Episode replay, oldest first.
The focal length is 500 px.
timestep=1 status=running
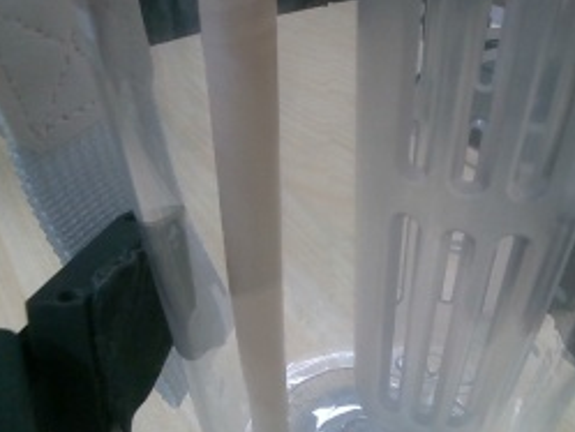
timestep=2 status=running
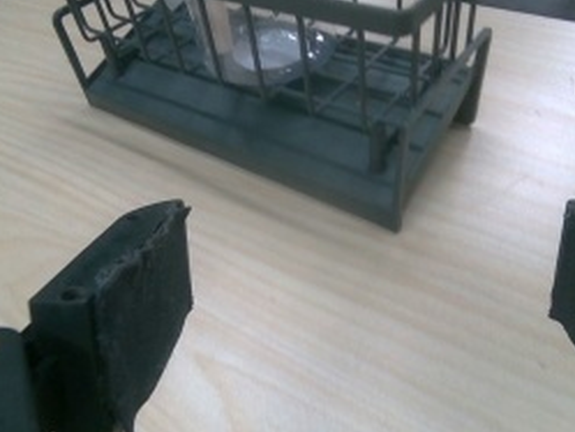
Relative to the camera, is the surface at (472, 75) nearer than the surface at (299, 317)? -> No
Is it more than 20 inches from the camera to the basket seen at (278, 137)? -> No
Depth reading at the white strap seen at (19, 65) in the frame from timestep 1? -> About 3 inches
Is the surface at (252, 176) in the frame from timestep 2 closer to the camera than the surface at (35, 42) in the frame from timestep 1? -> No
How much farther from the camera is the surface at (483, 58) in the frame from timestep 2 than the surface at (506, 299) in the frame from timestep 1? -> 7 inches
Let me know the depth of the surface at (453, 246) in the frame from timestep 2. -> About 9 inches
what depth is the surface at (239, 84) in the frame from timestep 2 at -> About 10 inches
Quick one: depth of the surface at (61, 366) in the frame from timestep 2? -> About 3 inches
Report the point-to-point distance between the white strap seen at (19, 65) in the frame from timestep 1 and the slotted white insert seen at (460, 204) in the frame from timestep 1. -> About 3 inches
